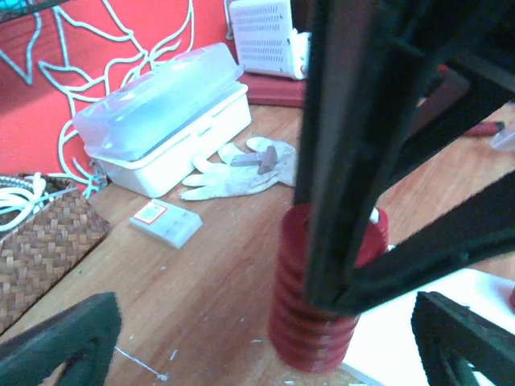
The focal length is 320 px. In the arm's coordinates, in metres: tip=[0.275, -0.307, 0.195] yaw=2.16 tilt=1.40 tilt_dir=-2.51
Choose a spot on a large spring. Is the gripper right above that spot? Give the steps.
Large spring: at (314, 321)
Going straight down, the gripper lands at: (268, 314)
Offset right in the image ≈ 0.014 m
Offset up in the image ≈ -0.008 m
Image right, in the arm's axes = (cos(yaw), sin(yaw)) = (cos(2.16), sin(2.16)) = (-0.556, 0.831)
Image up, in the arm's axes = (-sin(yaw), cos(yaw)) = (-0.831, -0.556)
Move = offset right × image right + offset up × image up = 0.014 × (-0.556, 0.831) + (-0.008) × (-0.831, -0.556) = (-0.001, 0.016) m
Goal = tip + move = (0.275, -0.307) + (-0.001, 0.016) = (0.274, -0.291) m
Distance to move = √((-0.001)² + 0.016²) = 0.016 m
Lined up (within 0.02 m)? 0.016 < 0.02, so yes
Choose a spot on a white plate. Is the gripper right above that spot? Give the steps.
White plate: at (484, 289)
Going straight down, the gripper lands at: (268, 314)
Offset right in the image ≈ 0.139 m
Offset up in the image ≈ 0.098 m
Image right, in the arm's axes = (cos(yaw), sin(yaw)) = (cos(2.16), sin(2.16)) = (-0.556, 0.831)
Image up, in the arm's axes = (-sin(yaw), cos(yaw)) = (-0.831, -0.556)
Move = offset right × image right + offset up × image up = 0.139 × (-0.556, 0.831) + 0.098 × (-0.831, -0.556) = (-0.159, 0.061) m
Goal = tip + move = (0.275, -0.307) + (-0.159, 0.061) = (0.116, -0.246) m
Distance to move = √((-0.159)² + 0.061²) = 0.170 m
Lined up (within 0.02 m)? 0.170 ≥ 0.02, so no
